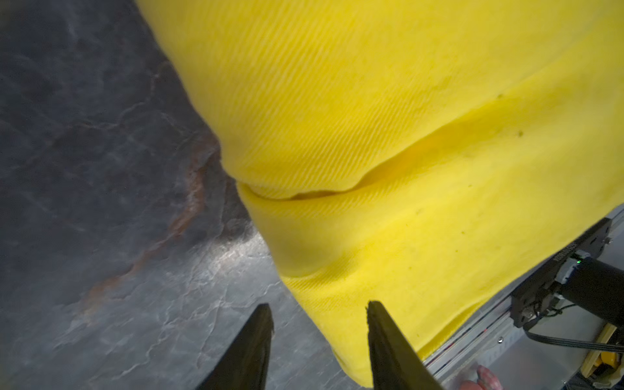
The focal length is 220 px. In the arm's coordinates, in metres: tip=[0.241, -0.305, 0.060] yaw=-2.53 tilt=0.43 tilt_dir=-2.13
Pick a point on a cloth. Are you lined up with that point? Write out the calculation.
Cloth: at (419, 129)
Going straight down, the gripper lands at: (285, 258)
Gap right in the picture ≈ 0.033 m
Gap up in the picture ≈ 0.072 m
Picture right, in the arm's axes = (cos(yaw), sin(yaw)) = (cos(-2.53), sin(-2.53)) = (-0.819, -0.574)
Picture up, in the arm's axes = (-sin(yaw), cos(yaw)) = (0.574, -0.819)
Move = gap right * picture right + gap up * picture up = 0.033 * (-0.819, -0.574) + 0.072 * (0.574, -0.819) = (0.014, -0.078) m
Goal = tip + move = (0.241, -0.305) + (0.014, -0.078) = (0.255, -0.383) m
Length of the move = sqrt(0.014^2 + (-0.078)^2) = 0.079 m
Lined up (within 0.02 m)? 0.079 >= 0.02, so no
